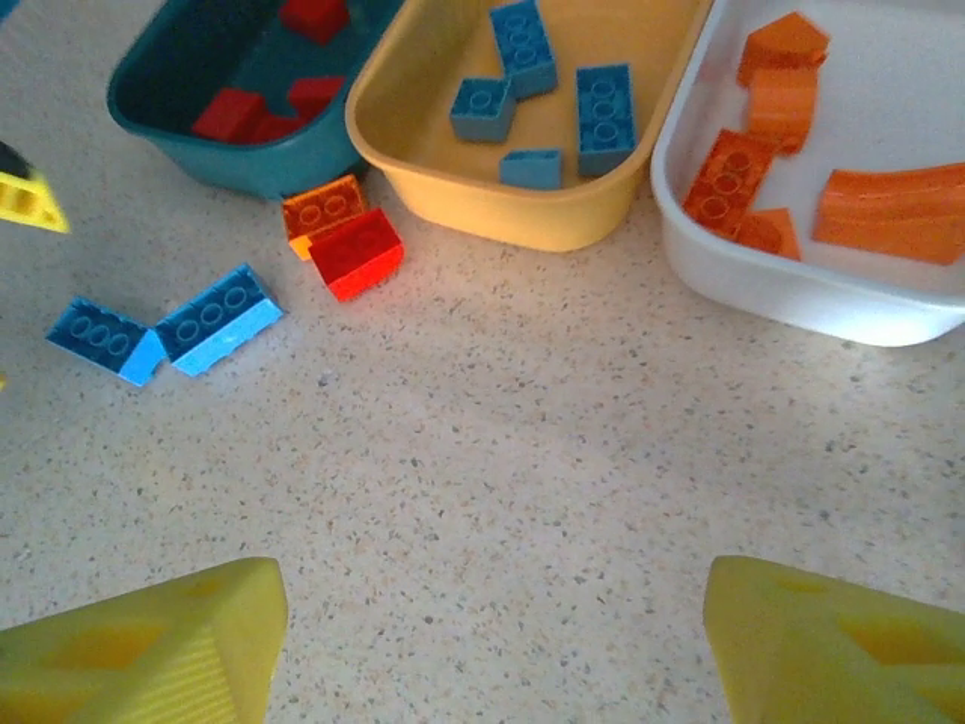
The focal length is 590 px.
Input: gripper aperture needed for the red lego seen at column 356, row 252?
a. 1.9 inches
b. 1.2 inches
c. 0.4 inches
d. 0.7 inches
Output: a
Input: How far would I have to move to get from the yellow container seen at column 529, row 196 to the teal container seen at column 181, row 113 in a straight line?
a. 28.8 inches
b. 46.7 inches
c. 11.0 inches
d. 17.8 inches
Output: c
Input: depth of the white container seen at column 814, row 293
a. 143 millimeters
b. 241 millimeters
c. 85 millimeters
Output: b
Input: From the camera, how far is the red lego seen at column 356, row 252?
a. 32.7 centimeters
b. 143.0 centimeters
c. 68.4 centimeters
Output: a
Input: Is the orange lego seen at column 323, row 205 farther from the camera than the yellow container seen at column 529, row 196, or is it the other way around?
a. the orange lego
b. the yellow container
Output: a
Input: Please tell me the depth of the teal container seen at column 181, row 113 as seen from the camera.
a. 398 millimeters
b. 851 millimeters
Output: a
